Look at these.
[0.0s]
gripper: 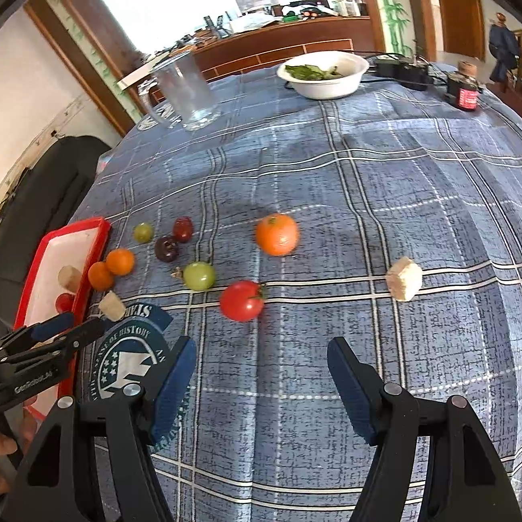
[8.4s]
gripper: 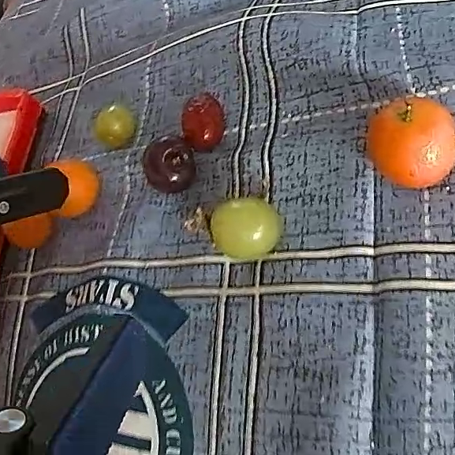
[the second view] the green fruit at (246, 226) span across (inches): 1.2
